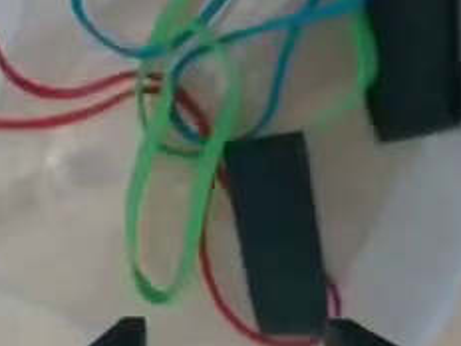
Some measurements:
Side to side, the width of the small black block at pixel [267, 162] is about 20 millimetres.
